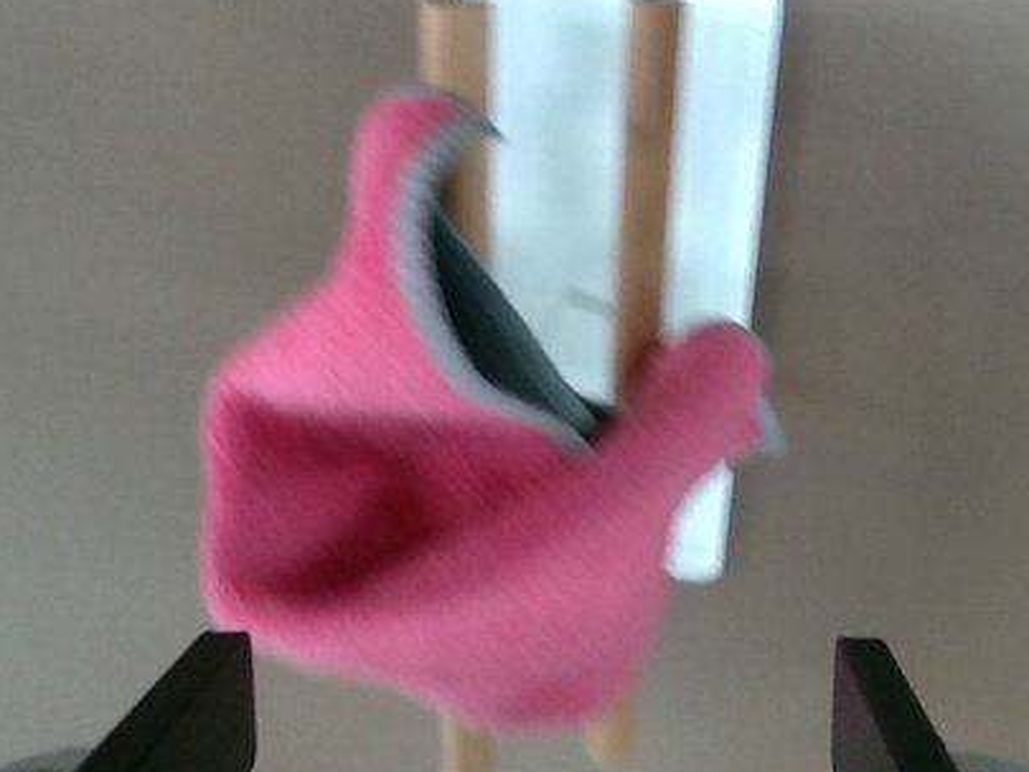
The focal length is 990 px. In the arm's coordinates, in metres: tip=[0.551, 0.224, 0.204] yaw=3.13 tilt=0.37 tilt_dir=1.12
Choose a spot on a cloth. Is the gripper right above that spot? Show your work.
Cloth: at (476, 529)
Going straight down, the gripper lands at: (615, 422)
Gap right in the picture ≈ -0.026 m
Gap up in the picture ≈ -0.011 m
Picture right, in the arm's axes = (cos(yaw), sin(yaw)) = (cos(3.13), sin(3.13)) = (-1.000, 0.012)
Picture up, in the arm's axes = (-sin(yaw), cos(yaw)) = (-0.012, -1.000)
Move = gap right · picture right + gap up · picture up = -0.026 · (-1.000, 0.012) + (-0.011) · (-0.012, -1.000) = (0.026, 0.011) m
Goal = tip + move = (0.551, 0.224) + (0.026, 0.011) = (0.577, 0.235) m
Distance to move = √(0.026² + 0.011²) = 0.028 m
Lined up (within 0.02 m)? 0.028 ≥ 0.02, so no
